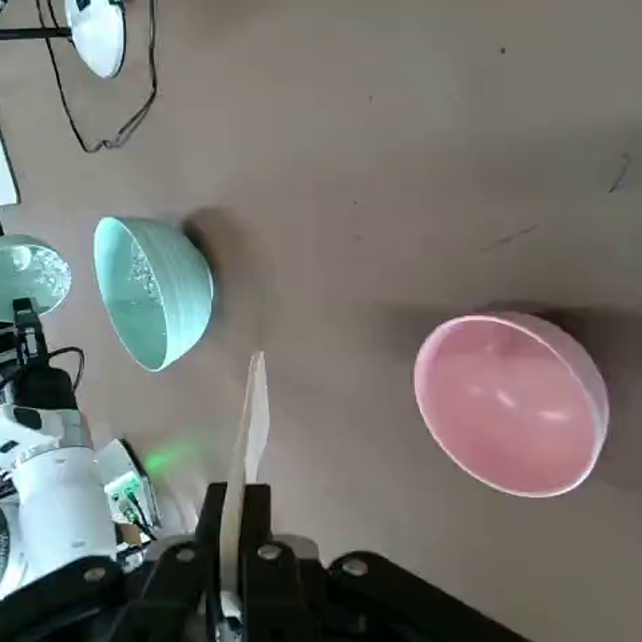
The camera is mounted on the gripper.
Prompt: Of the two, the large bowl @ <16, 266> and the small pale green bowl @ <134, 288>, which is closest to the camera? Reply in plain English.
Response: In the depth comparison of the large bowl @ <16, 266> and the small pale green bowl @ <134, 288>, the closer one is the large bowl.

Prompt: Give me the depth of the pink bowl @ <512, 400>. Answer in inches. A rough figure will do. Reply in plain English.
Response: From where the picture was taken, the pink bowl @ <512, 400> is about 14 inches away.

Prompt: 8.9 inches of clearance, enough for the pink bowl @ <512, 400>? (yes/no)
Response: yes

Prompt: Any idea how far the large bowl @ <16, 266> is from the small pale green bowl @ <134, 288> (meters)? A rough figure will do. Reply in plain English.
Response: The segment joining the large bowl @ <16, 266> and the small pale green bowl @ <134, 288> has a length of 0.17 meters.

